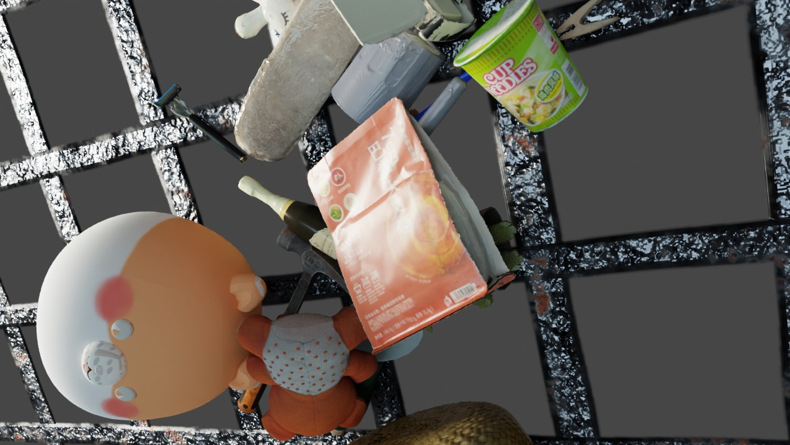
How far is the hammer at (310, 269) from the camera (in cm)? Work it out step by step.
Edges: (289, 228), (246, 413)
Actual size across the view ≈ 27.0 cm
Apparent size = √((289 − 246)² + (413 − 228)²) = 190 px
Focal length ≈ 570 px
Distance from the camera = focal length × actual size / apparent size = 570 × 27.0 / 190 = 81.0 cm
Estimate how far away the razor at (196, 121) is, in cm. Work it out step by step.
Edges: (168, 88), (242, 162)
Actual size across the view ≈ 14.2 cm
Apparent size = √((242 − 168)² + (162 − 88)²) = 105 px
Distance from the camera = focal length × actual size / apparent size = 570 × 14.2 / 105 = 77.1 cm
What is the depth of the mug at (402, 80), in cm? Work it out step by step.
Edges: (423, 38), (358, 123)
Actual size across the view ≈ 11.6 cm
Apparent size = √((423 − 358)² + (123 − 38)²) = 107 px
Distance from the camera = focal length × actual size / apparent size = 570 × 11.6 / 107 = 61.8 cm
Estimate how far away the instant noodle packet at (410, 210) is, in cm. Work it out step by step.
Edges: (350, 133), (449, 316)
Actual size across the view ≈ 21.9 cm
Apparent size = √((449 − 350)² + (316 − 133)²) = 208 px
Distance from the camera = focal length × actual size / apparent size = 570 × 21.9 / 208 = 60.0 cm
